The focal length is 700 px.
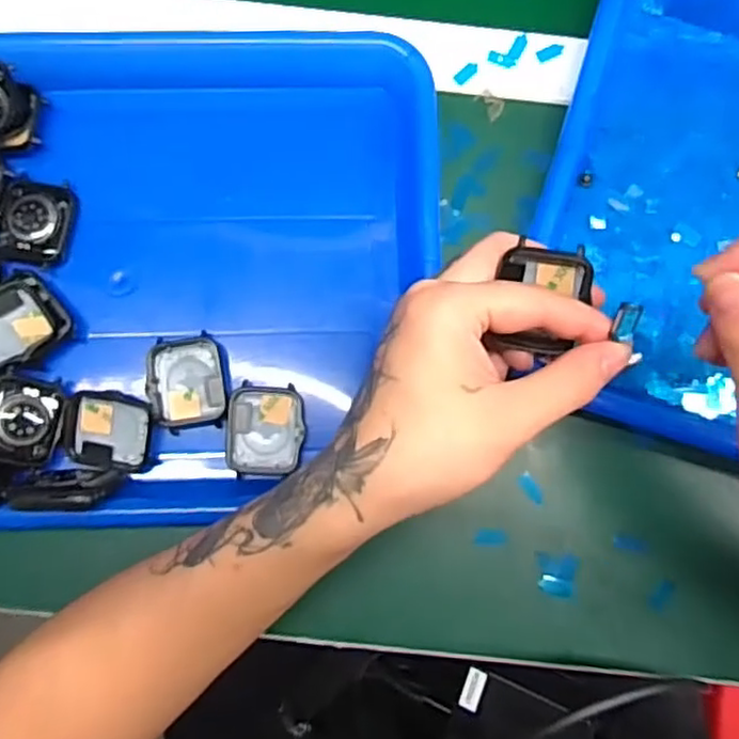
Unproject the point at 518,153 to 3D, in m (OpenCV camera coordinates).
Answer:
(0.082, -0.119, 0.388)

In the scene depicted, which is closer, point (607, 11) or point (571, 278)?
point (571, 278)

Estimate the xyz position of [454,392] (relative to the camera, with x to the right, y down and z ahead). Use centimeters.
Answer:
(3.1, 0.8, 25.5)

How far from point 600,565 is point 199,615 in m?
0.201

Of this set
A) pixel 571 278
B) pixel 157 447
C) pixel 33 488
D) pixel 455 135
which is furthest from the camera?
pixel 455 135

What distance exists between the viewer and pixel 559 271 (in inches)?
11.25

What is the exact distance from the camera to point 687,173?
0.381 meters

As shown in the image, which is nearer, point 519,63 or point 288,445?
point 288,445

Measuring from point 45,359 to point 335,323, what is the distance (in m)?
0.148

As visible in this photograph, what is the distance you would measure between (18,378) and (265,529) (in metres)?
0.160

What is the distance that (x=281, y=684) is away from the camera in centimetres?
49.9

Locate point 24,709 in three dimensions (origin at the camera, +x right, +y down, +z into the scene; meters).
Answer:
(-0.143, 0.140, 0.290)

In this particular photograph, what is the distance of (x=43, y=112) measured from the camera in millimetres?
373

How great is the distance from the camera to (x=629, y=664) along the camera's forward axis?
0.352 meters

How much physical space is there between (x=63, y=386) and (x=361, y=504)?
0.185m

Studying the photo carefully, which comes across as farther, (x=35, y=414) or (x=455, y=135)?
(x=455, y=135)

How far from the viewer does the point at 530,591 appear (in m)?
0.358

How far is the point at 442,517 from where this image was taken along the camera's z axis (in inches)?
14.25

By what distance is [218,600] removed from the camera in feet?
0.910

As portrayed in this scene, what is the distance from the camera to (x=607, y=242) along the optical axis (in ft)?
1.237

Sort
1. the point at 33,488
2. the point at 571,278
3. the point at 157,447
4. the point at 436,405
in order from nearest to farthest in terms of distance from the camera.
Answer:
the point at 436,405
the point at 571,278
the point at 33,488
the point at 157,447

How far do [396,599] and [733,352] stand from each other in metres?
0.197

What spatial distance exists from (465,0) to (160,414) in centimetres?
36.5
